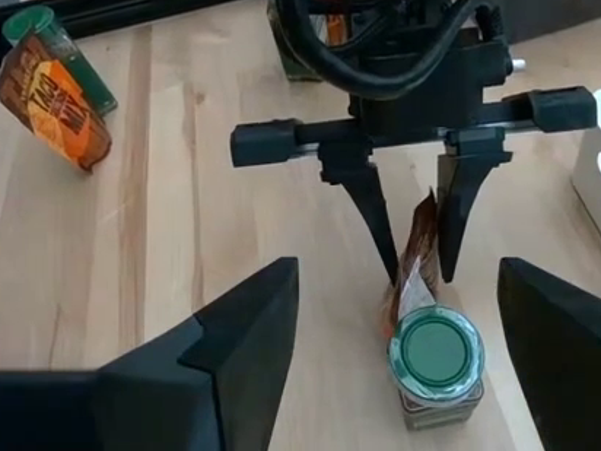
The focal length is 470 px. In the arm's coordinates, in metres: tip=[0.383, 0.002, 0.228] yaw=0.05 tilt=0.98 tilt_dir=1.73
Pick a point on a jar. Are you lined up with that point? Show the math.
Jar: at (436, 358)
Going straight down, the gripper lands at: (425, 395)
Offset right in the image ≈ 0.007 m
Offset up in the image ≈ 0.016 m
Image right, in the arm's axes = (cos(yaw), sin(yaw)) = (cos(0.05), sin(0.05)) = (0.999, 0.050)
Image up, in the arm's axes = (-sin(yaw), cos(yaw)) = (-0.050, 0.999)
Move = offset right × image right + offset up × image up = 0.007 × (0.999, 0.050) + 0.016 × (-0.050, 0.999) = (0.006, 0.016) m
Target = tip + move = (0.383, 0.002) + (0.006, 0.016) = (0.389, 0.018) m
Length of the move = √(0.006² + 0.016²) = 0.017 m
Lined up (within 0.02 m)? 0.017 < 0.02, so yes
